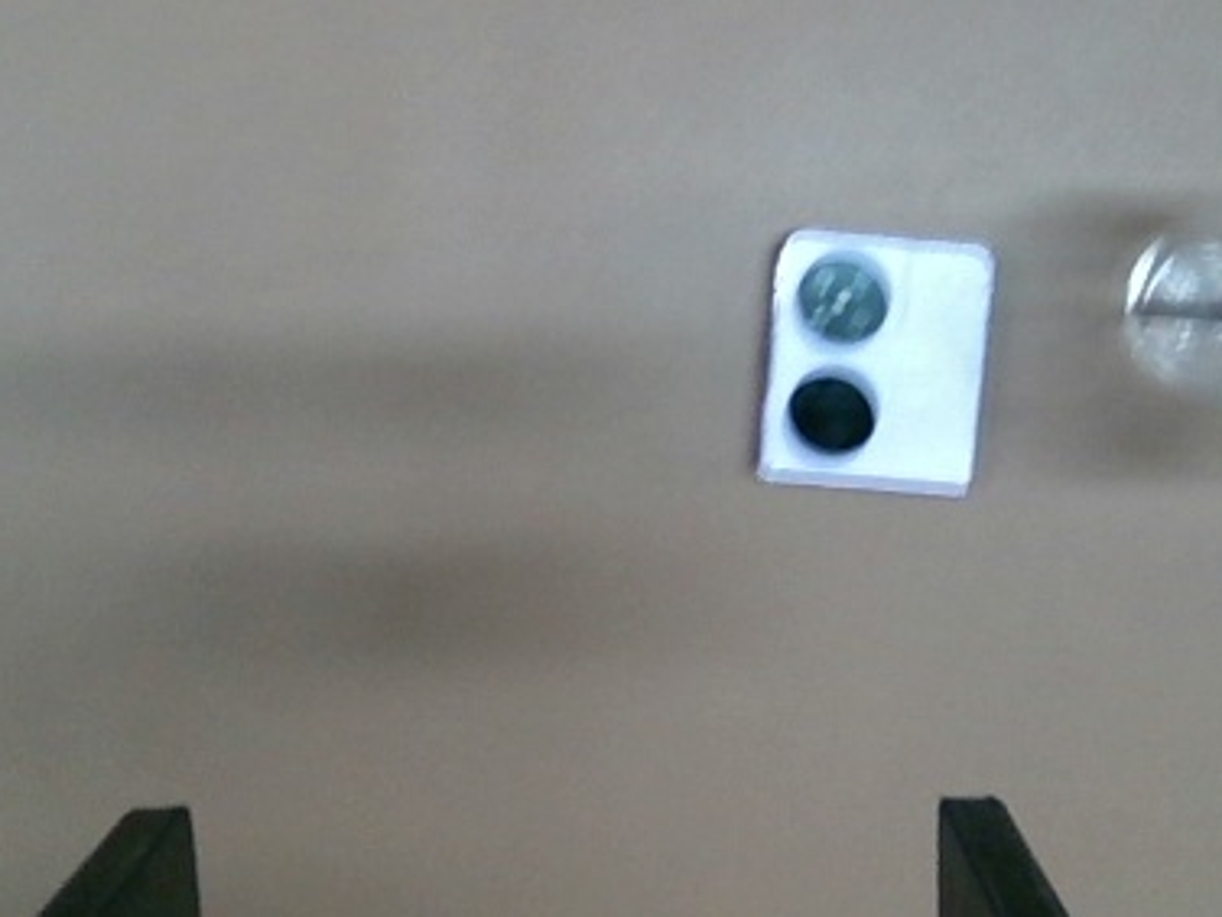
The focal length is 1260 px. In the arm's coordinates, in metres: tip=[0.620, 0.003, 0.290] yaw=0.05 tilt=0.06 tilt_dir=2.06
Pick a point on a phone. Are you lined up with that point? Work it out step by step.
Phone: at (872, 362)
Spot straight below the gripper: (635, 479)
Gap right in the image ≈ 0.085 m
Gap up in the image ≈ 0.041 m
Image right, in the arm's axes = (cos(yaw), sin(yaw)) = (cos(0.05), sin(0.05)) = (0.999, 0.050)
Image up, in the arm's axes = (-sin(yaw), cos(yaw)) = (-0.050, 0.999)
Move = gap right · image right + gap up · image up = 0.085 · (0.999, 0.050) + 0.041 · (-0.050, 0.999) = (0.083, 0.045) m
New position = tip + move = (0.620, 0.003) + (0.083, 0.045) = (0.703, 0.048) m
Length of the move = √(0.083² + 0.045²) = 0.094 m
Lined up (within 0.02 m)? 0.094 ≥ 0.02, so no
